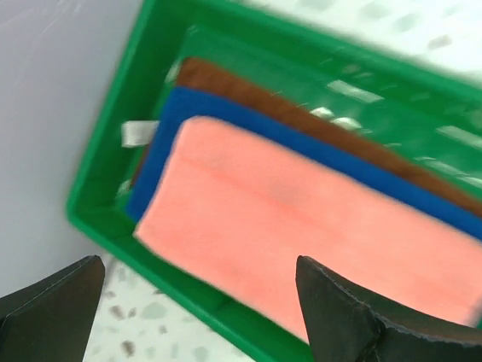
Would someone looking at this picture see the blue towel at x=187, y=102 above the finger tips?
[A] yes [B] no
[A] yes
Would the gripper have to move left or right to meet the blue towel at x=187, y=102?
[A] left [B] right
[A] left
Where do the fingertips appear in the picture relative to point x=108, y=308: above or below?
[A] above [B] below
[A] above
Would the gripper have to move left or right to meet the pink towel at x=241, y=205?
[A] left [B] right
[B] right
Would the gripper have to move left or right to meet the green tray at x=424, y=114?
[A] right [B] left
[A] right
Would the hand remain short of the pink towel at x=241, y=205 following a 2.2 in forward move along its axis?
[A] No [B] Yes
[B] Yes
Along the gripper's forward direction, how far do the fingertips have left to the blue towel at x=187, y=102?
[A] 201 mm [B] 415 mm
[A] 201 mm
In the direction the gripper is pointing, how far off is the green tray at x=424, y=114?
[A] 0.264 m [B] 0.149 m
[B] 0.149 m
